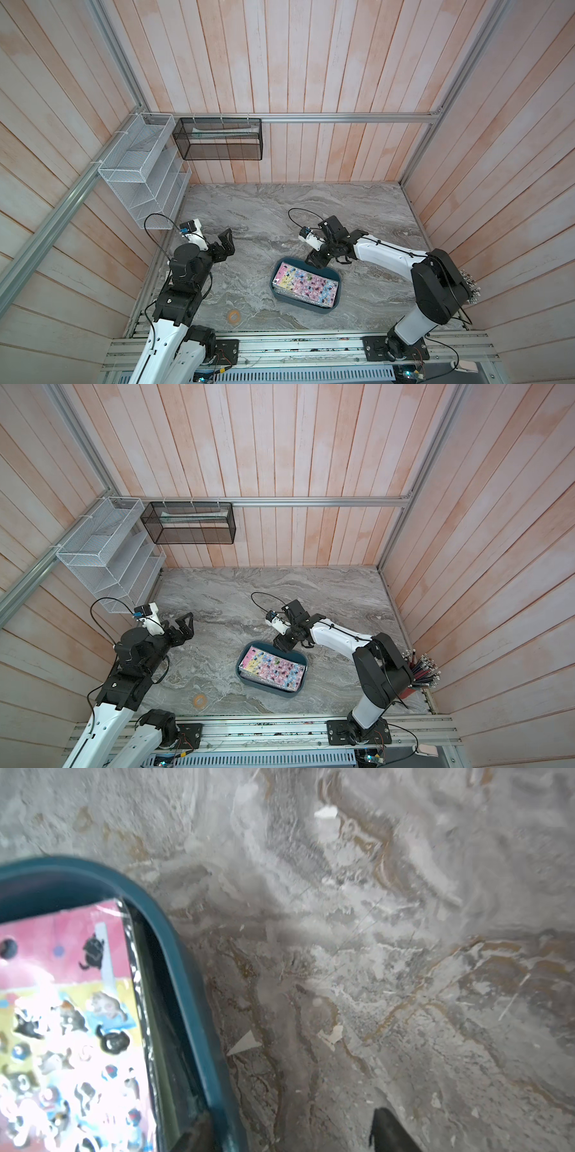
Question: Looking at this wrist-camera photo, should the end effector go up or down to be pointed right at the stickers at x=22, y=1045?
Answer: Up.

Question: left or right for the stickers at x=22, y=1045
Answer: Left.

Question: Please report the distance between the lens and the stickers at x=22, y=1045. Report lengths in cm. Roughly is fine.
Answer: 11 cm.

